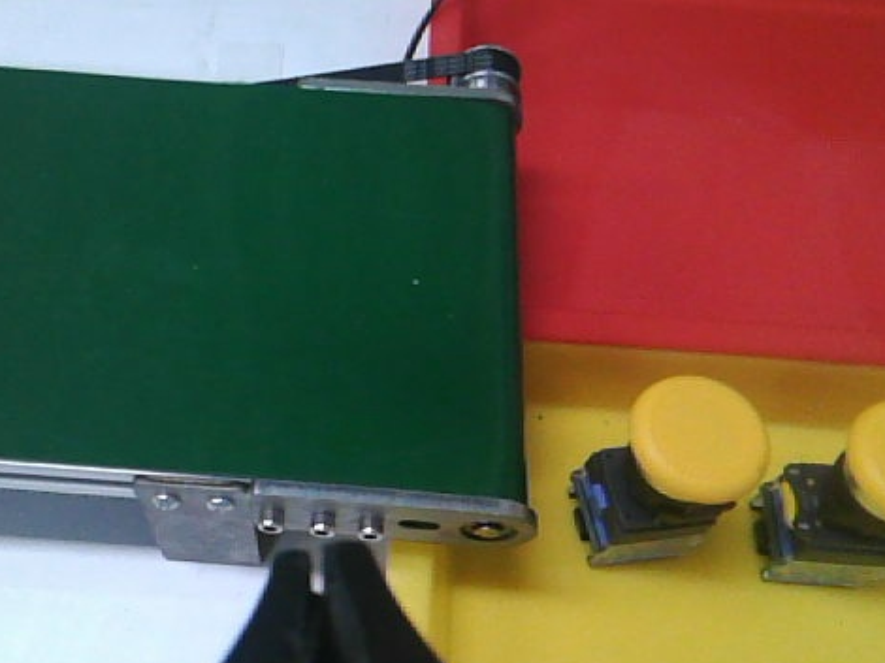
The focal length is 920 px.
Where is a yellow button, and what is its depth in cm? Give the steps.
Position in the image: (699, 437)
Edges: (631, 440), (767, 440)
Apparent size = 767 − 631 = 136 px
True size ≈ 3.7 cm
Depth = focal length × true size / apparent size = 920 × 3.7 / 136 = 25.0 cm
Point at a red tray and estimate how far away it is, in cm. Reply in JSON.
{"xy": [720, 183], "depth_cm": 39.9}
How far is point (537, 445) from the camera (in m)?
0.34
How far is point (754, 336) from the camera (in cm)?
32.8
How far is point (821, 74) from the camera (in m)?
0.43
